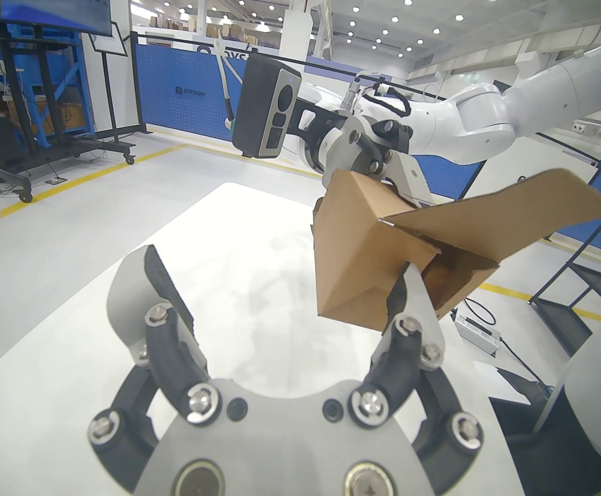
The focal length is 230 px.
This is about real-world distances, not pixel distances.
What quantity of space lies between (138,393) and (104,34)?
108.02 inches

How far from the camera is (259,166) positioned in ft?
9.461

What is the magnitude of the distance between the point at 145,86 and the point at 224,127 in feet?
3.803

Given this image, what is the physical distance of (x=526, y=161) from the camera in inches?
97.93

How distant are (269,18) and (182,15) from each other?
1.721 meters

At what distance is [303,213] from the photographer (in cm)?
63.3

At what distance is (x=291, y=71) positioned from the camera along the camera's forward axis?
15.5cm

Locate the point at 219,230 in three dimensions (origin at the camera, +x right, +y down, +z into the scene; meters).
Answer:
(-0.145, -0.045, 0.476)

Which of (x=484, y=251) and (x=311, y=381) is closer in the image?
(x=484, y=251)

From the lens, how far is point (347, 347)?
322 mm

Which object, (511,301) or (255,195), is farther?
(511,301)

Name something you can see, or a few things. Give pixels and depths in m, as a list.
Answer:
- wheeled rack (57, 118): 1.726 m
- blue partition (187, 94): 2.778 m
- power brick (479, 329): 1.191 m

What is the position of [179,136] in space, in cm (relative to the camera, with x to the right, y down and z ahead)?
(-157.8, -168.4, 320.6)

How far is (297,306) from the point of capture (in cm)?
36.2

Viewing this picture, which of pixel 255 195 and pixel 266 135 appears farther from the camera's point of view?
pixel 255 195

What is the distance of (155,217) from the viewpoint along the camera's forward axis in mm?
1531

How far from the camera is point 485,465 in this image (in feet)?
0.743

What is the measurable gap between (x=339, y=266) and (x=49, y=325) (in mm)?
336
